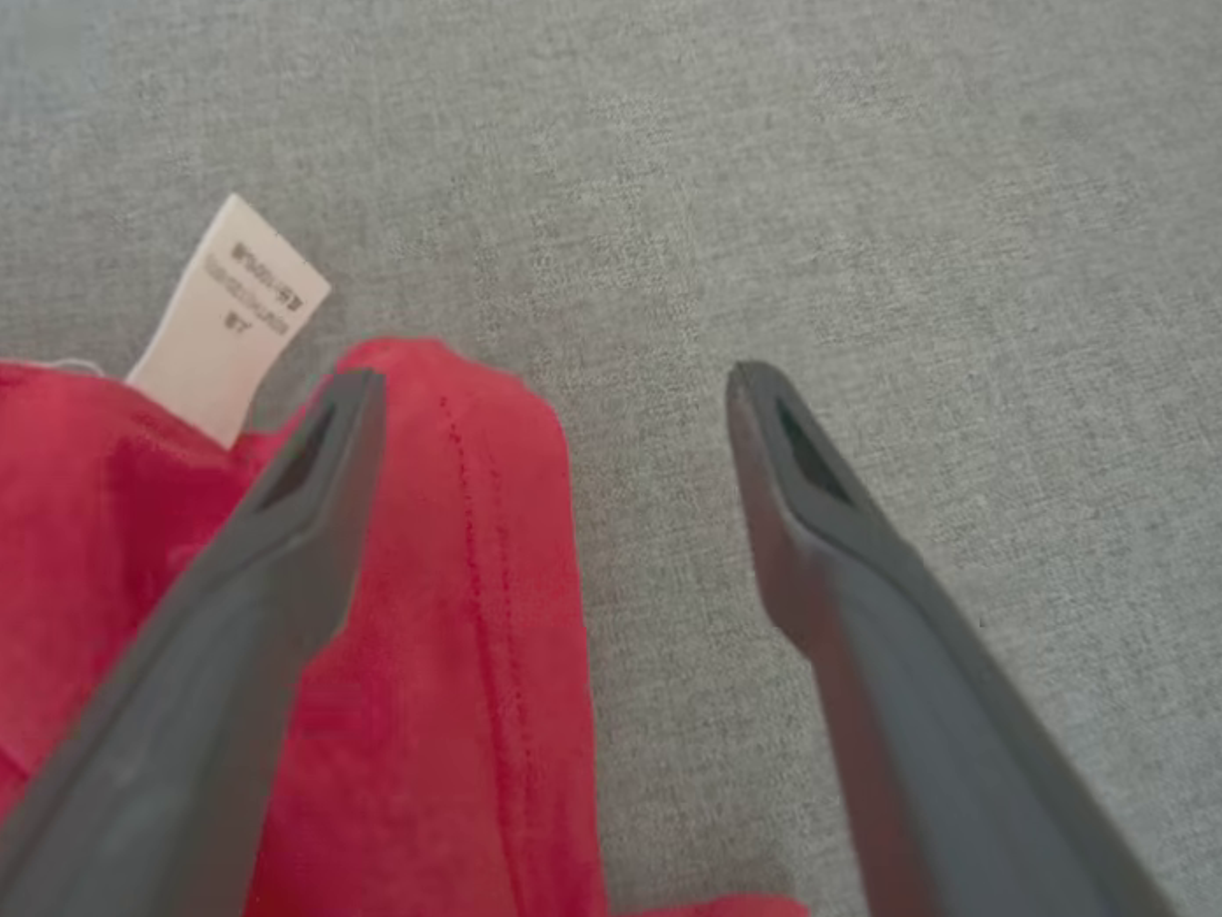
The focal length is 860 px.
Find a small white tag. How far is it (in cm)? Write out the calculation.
Position in the image: (246, 297)
Endpoints: (178, 287), (280, 352)
Span in the image = √((280 − 178)² + (352 − 287)²) = 121 px
Physical span ≈ 2.4 cm
Distance from the camera = focal length × physical span ÷ span in the image = 860 × 2.4 ÷ 121 = 17.1 cm
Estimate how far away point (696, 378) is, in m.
0.17
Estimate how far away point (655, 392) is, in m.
0.17
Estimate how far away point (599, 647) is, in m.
0.15
